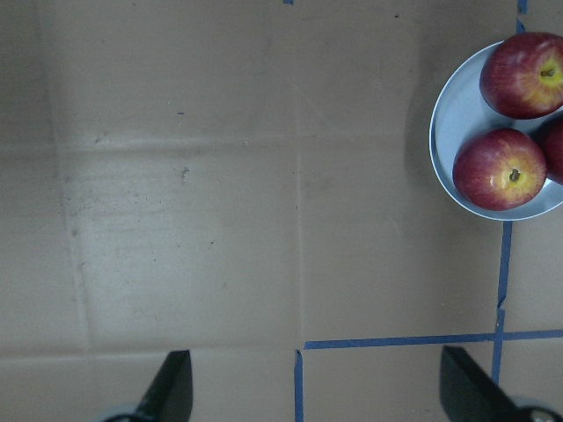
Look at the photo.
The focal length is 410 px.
(1) How far must the jaws travel forward to reach the level of the apple at pixel column 499, row 166?
(A) 143 mm
(B) 342 mm
(C) 93 mm
(D) 221 mm
Solution: D
(2) How far must the jaws travel forward to reach the level of the plate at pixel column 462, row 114?
(A) 468 mm
(B) 167 mm
(C) 280 mm
Solution: C
(3) Is the gripper currently to the right of the plate, so that it must move left?
(A) Yes
(B) No
Solution: B
(4) distance left right from fingers to the apple at pixel column 499, row 166?
(A) 182 mm left
(B) 182 mm right
Solution: B
(5) in the cam frame, jaws up or down toward the plate
(A) up
(B) down
Solution: A
(6) What up/down adjustment of the end effector, in its own frame, centers it on the apple at pixel column 499, row 166?
(A) 77 mm down
(B) 77 mm up
Solution: B
